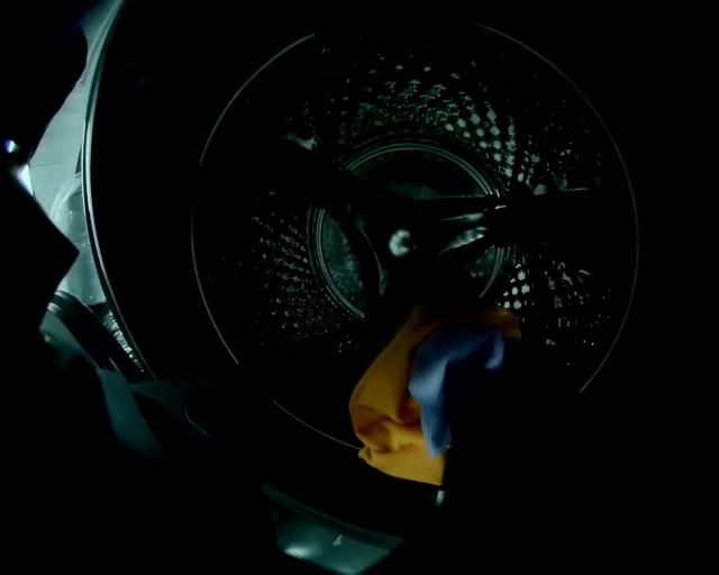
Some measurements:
Estimate the distance between the camera and the spot at pixel column 280, row 268. I need it in cm. Just the number.
38.0
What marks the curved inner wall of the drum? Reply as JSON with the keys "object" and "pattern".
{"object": "drum wall", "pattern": "many small holes or dimples"}
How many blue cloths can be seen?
There is one blue cloth.
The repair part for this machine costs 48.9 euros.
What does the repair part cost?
48.9 euros
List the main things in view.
A metal drum, a yellow-orange cloth and a blue cloth.
What is the depth value of the spot at pixel column 333, row 302? I need it in cm. Just the number.
52.8
